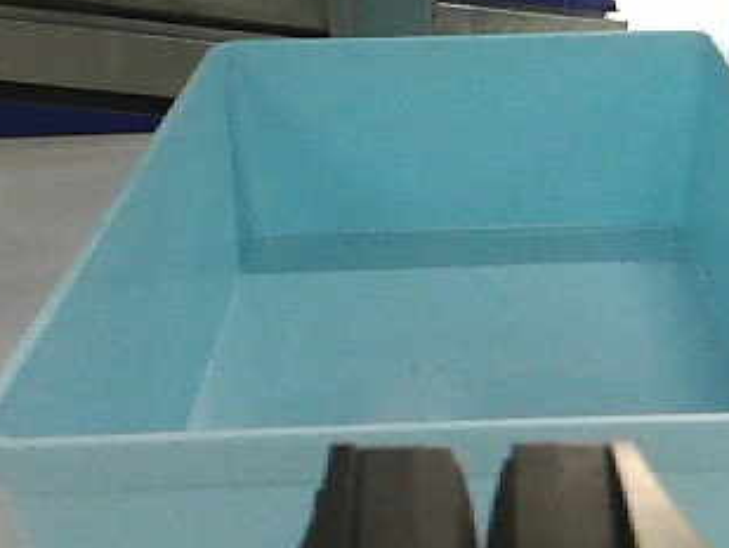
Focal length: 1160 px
| foreground pick, point (116, 334) vs point (29, 376) | point (29, 376) |
| depth diff point (194, 199) - point (491, 475) | 8.4 inches |
| depth gap point (225, 423) vs point (112, 466) | 7.0 inches |
| point (532, 317) depth from viewpoint | 20.4 inches |
| distance between point (116, 334) and point (194, 199) | 4.6 inches |
